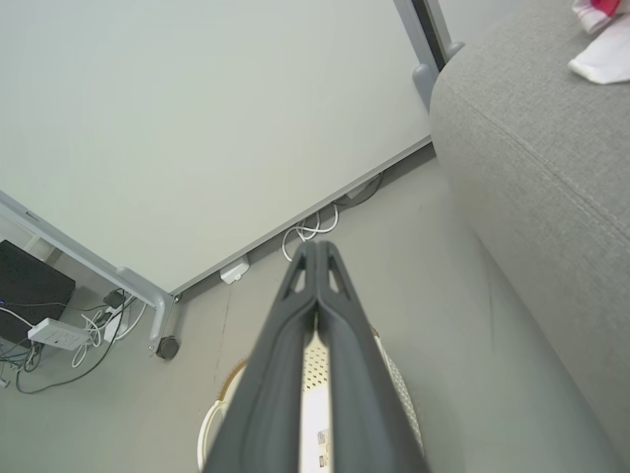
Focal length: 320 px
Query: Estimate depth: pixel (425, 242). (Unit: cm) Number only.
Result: 67.3
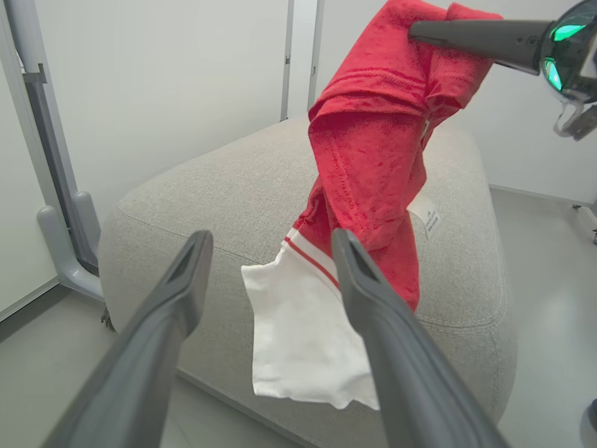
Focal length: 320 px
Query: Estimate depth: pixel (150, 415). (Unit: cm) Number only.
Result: 6.0
